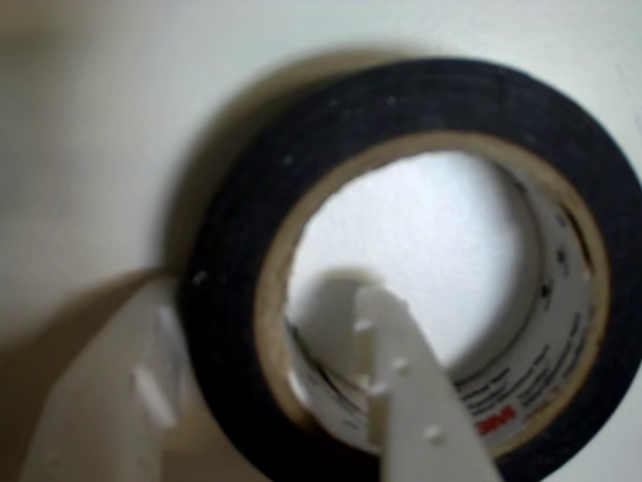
**Quick check: how far is pixel x=452, y=260 from pixel x=184, y=42? [m] Use a full sentence.**
The actual distance between pixel x=452, y=260 and pixel x=184, y=42 is close to 0.149 meters.

**Depth of pixel x=138, y=244 from the viewer? [m] Use a full sentence.**
Pixel x=138, y=244 sits 0.110 meters from the camera.

**How far does pixel x=127, y=96 lie from the point of view of this shot? [m] Use a full sentence.**
The camera is separated from pixel x=127, y=96 by 0.101 meters.

**From the camera's point of view, is pixel x=182, y=108 more than 0.051 meters away? (Y/N)**
Y

**Next, the distance between pixel x=448, y=25 and pixel x=182, y=108. [m] Use a full sentence.**
Pixel x=182, y=108 lies at a distance from pixel x=448, y=25 of about 0.116 meters.

